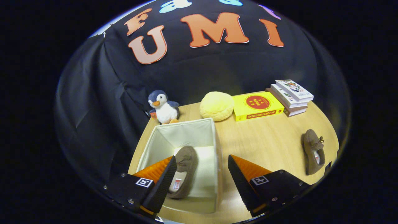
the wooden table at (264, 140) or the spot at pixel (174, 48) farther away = the spot at pixel (174, 48)
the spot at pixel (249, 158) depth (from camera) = 30.0cm
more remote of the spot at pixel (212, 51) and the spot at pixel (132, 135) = the spot at pixel (132, 135)
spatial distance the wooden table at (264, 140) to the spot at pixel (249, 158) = 10.8cm
